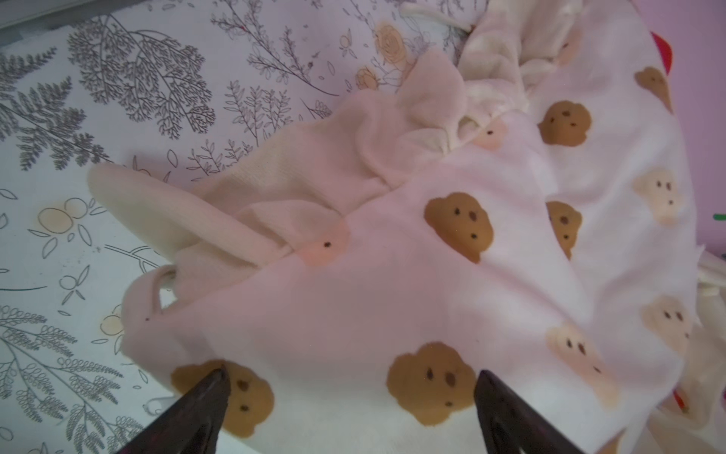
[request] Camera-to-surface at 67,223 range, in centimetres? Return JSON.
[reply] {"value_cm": 13}
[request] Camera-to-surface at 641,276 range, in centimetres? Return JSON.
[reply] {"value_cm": 15}
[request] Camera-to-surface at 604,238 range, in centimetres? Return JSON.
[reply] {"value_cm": 16}
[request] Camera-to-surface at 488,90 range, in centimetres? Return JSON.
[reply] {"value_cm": 18}
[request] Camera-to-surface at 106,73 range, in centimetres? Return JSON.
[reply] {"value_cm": 13}
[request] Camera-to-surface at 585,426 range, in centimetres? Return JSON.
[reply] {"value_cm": 12}
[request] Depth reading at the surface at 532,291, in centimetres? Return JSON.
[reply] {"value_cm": 13}
